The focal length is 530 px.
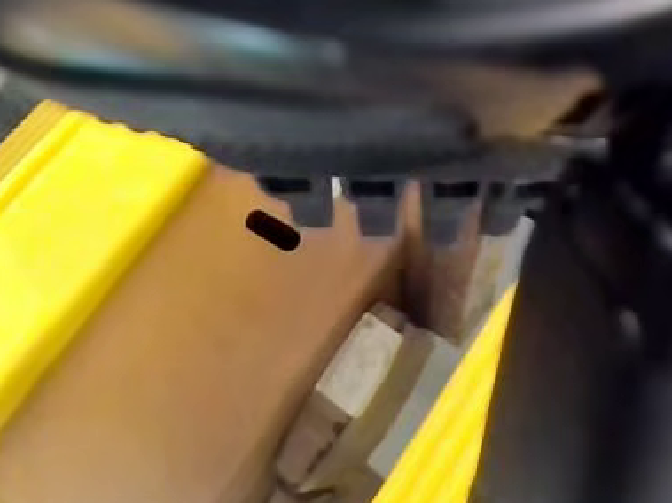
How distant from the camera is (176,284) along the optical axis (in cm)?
63.0

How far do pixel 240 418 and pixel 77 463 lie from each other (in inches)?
7.97

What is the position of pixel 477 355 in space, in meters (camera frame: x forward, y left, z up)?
(0.279, -0.078, -0.058)

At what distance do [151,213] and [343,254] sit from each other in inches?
9.63

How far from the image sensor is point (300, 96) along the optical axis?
0.054 metres

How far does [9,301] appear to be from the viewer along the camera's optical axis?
0.615 m

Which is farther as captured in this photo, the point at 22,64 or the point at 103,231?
the point at 103,231

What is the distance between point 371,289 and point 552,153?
0.483m

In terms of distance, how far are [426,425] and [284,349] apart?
0.278 m

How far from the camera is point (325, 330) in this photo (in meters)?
0.525

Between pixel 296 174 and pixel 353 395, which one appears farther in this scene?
pixel 353 395

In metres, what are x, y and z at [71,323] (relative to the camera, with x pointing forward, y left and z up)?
(0.661, 0.300, -0.085)

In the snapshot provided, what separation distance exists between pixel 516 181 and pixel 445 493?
221 mm

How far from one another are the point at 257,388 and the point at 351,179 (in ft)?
1.532

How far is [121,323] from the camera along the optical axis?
646 millimetres

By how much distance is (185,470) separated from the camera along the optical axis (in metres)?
0.538

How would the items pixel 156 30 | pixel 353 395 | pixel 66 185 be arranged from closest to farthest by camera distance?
1. pixel 156 30
2. pixel 353 395
3. pixel 66 185

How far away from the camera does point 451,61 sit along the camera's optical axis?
46 millimetres

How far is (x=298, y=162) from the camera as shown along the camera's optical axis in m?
0.082

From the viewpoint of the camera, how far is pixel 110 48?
0.169 feet

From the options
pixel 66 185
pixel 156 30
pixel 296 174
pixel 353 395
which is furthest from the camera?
pixel 66 185

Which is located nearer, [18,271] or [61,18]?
[61,18]

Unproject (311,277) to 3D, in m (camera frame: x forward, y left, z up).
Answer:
(0.553, 0.024, -0.028)
